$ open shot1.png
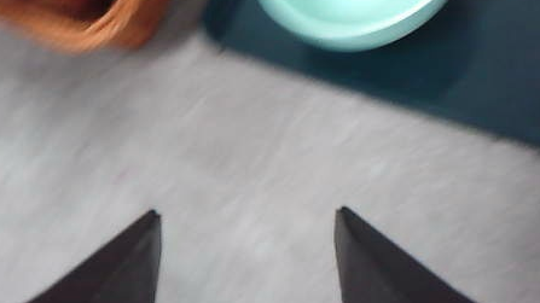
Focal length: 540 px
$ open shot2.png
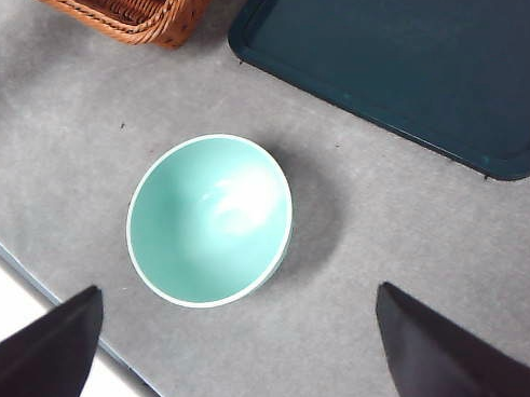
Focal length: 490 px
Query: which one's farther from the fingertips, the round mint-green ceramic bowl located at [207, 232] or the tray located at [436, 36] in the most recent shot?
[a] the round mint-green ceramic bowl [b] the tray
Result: b
